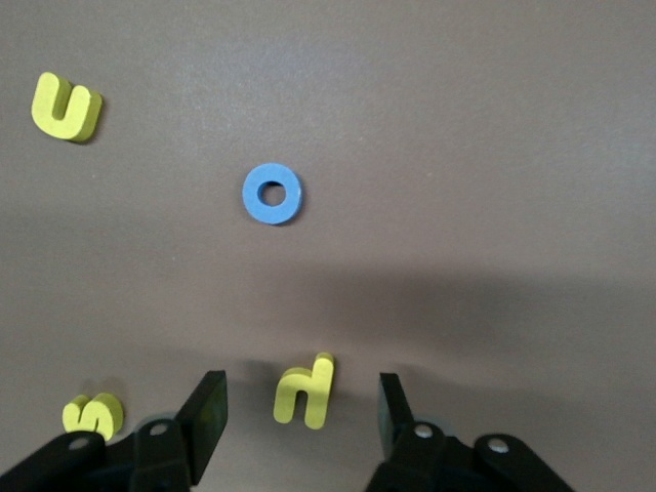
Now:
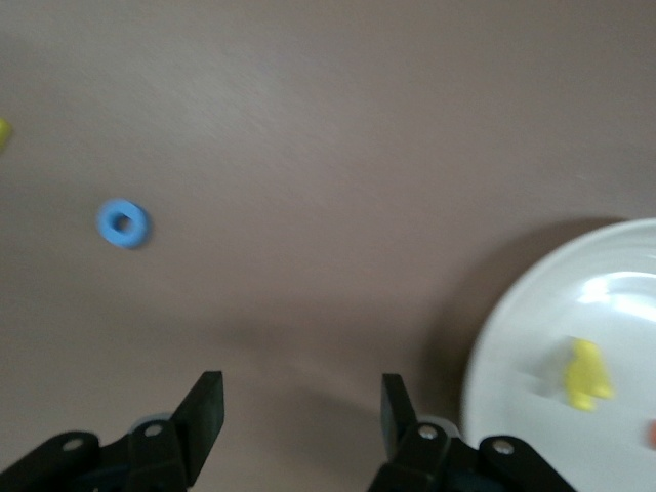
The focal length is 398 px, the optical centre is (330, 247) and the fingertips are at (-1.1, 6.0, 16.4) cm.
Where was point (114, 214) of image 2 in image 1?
[260, 183]
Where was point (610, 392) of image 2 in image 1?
out of view
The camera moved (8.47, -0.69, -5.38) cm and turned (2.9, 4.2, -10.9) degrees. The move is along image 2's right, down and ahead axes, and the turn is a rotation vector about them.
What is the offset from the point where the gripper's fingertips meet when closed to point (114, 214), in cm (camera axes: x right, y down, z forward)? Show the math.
Same point in image 1: (260, 183)
Lens distortion: small
Without the rotation = (260, 183) rotated by (-2.9, -4.2, 10.9) degrees = (242, 188)
Parallax in x = 242 - 114 = 128 px
Pixels from centre = 242 - 330 = -88 px
Depth = (focal length · move right - pixels from centre · move ahead) / parallax = (398 · 8.47 - (-88) · (-5.38)) / 128 = (3371.06 - 473.44) / 128 = 2897.62 / 128 = 22.6 cm
Right of the camera ≈ -12.4 cm
Down from the camera ≈ -1.9 cm
Offset = (right, down, depth) - fingertips = (-12.4, -1.9, 22.6) - (-1.1, 6.0, 16.4) = (-11.3, -7.9, 6.2) cm
Between the fingers? no
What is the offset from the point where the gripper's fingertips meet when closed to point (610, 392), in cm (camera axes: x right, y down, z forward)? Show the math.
Same point in image 1: out of view, so can't triangulate
Estimated depth ≈ 22.2 cm
Right of the camera ≈ 15.8 cm
Down from the camera ≈ 8.2 cm
Offset = (right, down, depth) - fingertips = (15.8, 8.2, 22.2) - (-1.1, 6.0, 16.4) = (16.9, 2.2, 5.8) cm
Between the fingers? no
